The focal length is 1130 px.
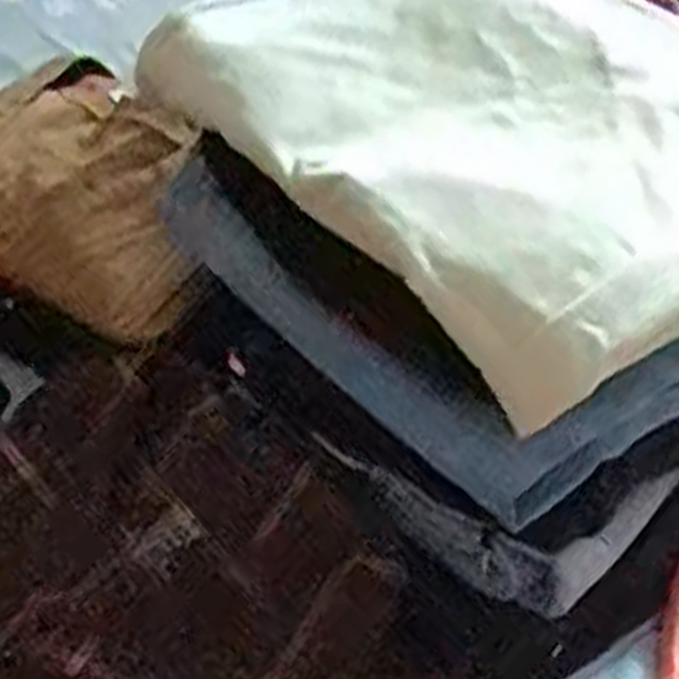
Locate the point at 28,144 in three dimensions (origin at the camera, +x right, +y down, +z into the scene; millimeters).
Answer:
(-185, -116, 695)

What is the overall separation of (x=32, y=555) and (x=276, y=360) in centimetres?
15.9

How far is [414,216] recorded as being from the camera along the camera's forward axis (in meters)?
0.440

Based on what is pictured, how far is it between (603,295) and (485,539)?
0.146m

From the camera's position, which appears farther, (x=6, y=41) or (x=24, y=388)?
(x=6, y=41)

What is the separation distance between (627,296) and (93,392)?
1.023 feet

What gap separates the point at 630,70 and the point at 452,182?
126mm

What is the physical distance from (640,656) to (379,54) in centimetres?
31.8

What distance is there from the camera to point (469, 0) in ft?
1.759

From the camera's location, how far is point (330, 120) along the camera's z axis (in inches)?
19.36

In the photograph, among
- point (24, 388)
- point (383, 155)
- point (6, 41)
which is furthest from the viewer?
point (6, 41)

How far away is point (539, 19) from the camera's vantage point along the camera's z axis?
20.93 inches

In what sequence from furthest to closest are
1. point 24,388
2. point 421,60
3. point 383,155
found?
point 24,388, point 421,60, point 383,155

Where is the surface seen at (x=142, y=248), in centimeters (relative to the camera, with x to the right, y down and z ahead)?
(-10.9, -5.0, 63.7)

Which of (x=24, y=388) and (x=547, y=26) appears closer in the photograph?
(x=547, y=26)

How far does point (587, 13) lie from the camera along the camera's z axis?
53.6 cm

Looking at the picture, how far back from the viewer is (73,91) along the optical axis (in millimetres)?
760

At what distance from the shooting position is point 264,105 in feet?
1.604

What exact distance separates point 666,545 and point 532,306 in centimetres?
21.5

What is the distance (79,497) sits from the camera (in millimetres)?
592

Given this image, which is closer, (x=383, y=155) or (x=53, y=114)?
(x=383, y=155)

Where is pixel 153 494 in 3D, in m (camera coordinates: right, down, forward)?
(-0.095, 0.080, 0.582)

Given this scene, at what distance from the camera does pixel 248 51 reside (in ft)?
1.633
